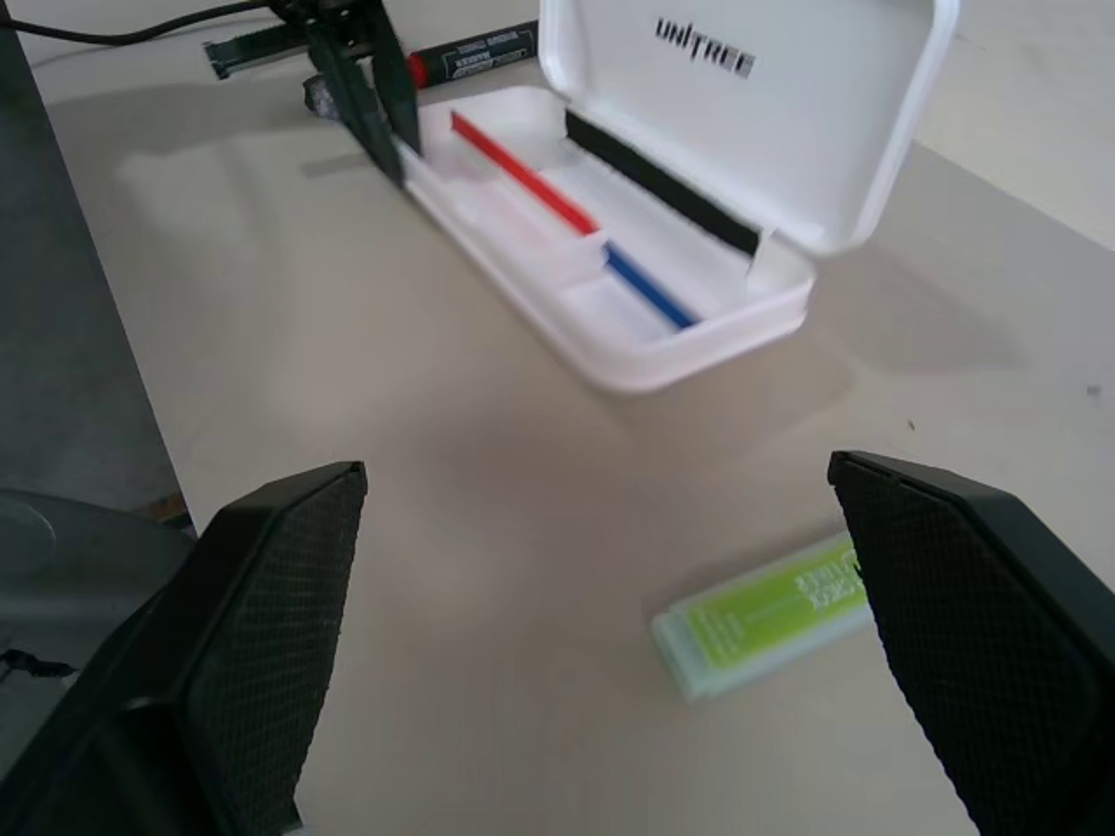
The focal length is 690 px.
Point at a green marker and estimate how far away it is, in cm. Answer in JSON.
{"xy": [737, 631], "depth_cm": 18.6}
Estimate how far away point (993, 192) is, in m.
0.336
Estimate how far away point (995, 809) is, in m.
0.066
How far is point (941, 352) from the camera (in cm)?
26.6
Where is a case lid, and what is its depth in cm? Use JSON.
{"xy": [718, 74], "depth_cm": 24.5}
